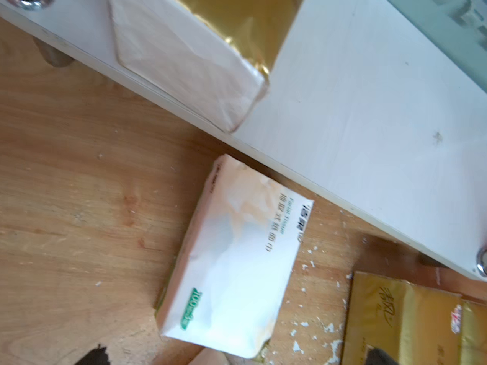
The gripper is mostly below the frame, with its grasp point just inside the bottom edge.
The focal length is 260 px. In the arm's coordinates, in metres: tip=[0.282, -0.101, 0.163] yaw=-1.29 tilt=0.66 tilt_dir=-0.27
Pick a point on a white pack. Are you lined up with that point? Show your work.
White pack: at (219, 304)
Spot straight below the gripper: (183, 302)
Offset right in the image ~ 0.026 m
Offset up in the image ~ -0.003 m
Image right, in the arm's axes = (cos(yaw), sin(yaw)) = (cos(-1.29), sin(-1.29)) = (0.277, -0.961)
Image up, in the arm's axes = (-sin(yaw), cos(yaw)) = (0.961, 0.277)
Move = offset right * image right + offset up * image up = 0.026 * (0.277, -0.961) + (-0.003) * (0.961, 0.277) = (0.004, -0.026) m
Goal = tip + move = (0.282, -0.101) + (0.004, -0.026) = (0.286, -0.127) m
Length of the move = sqrt(0.004**2 + (-0.026)**2) = 0.026 m
Lined up (within 0.02 m)? 0.026 >= 0.02, so no
